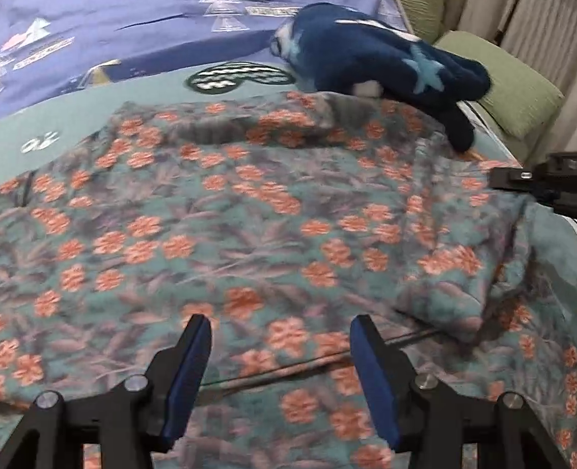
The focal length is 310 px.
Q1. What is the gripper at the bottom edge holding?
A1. Nothing; its jaws are open

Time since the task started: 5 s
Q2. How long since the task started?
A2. 5 s

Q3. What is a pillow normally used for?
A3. It is used to support the head or body while resting.

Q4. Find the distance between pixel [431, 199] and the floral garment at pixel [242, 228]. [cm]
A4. 14.8

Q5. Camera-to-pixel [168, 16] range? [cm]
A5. 54.9

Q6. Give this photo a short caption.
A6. Robot grippers working with floral fabric

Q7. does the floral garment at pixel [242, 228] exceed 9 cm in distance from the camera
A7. Yes.

